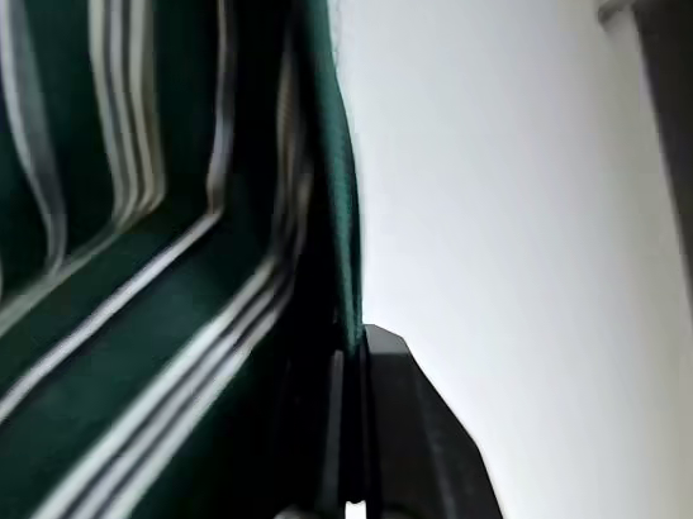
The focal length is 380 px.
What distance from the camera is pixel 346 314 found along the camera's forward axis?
0.08 meters

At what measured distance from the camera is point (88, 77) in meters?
0.16

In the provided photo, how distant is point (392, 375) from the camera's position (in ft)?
0.22

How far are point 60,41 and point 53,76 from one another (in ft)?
0.04

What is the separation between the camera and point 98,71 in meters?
0.16

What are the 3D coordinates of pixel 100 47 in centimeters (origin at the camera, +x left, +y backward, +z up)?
(9.5, -16.0, 8.2)

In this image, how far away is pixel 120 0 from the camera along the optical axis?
15.4 cm

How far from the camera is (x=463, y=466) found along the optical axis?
0.178 ft

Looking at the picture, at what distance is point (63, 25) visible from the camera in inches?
6.14

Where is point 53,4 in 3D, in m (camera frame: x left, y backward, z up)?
(0.108, -0.153, 0.094)

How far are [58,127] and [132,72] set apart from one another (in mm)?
38

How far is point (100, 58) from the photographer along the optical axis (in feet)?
0.53
